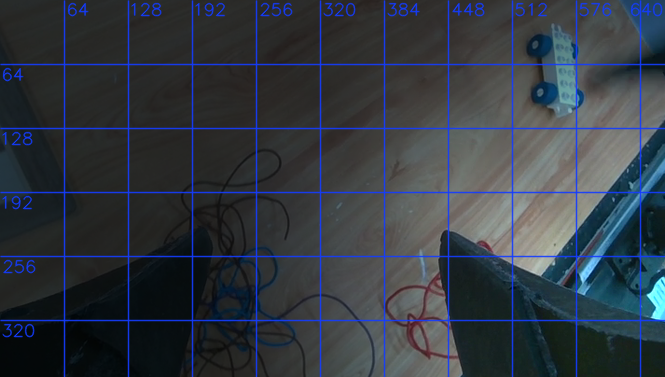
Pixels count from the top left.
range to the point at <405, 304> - 39 centimeters
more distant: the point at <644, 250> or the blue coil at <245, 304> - The point at <644, 250>
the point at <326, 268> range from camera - 37 centimeters
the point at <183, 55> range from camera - 35 centimeters
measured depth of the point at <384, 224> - 40 centimeters
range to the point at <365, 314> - 37 centimeters
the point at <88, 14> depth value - 32 centimeters
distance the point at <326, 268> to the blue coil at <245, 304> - 8 centimeters
